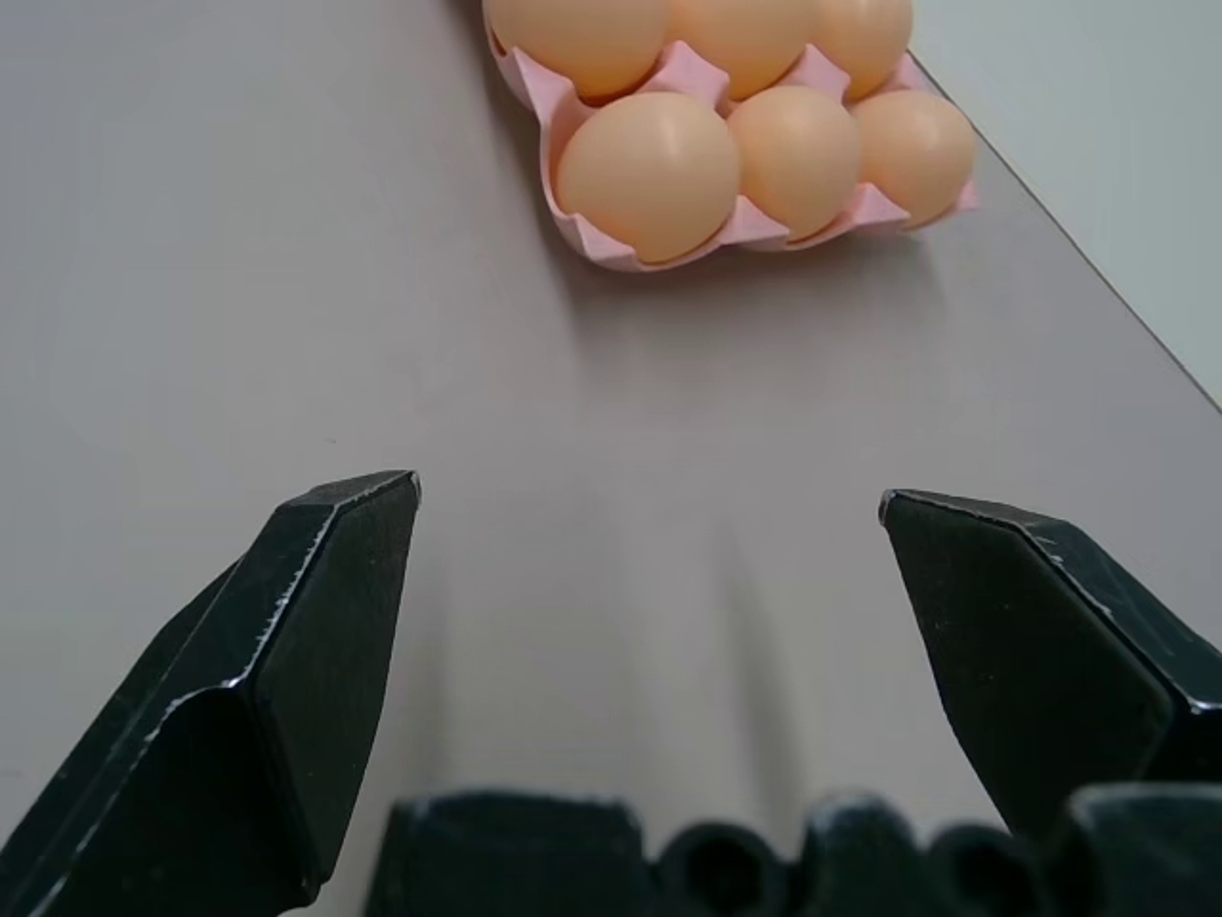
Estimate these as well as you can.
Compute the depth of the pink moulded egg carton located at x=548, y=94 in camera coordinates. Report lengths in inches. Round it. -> Somewhere near 7 in.
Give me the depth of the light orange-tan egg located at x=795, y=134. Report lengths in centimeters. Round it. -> Approximately 19 cm.
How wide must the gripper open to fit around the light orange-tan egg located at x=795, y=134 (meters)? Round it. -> My estimate is 0.04 m.
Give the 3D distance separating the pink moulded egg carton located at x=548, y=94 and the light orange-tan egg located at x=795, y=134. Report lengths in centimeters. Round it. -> It comes to 6 cm.
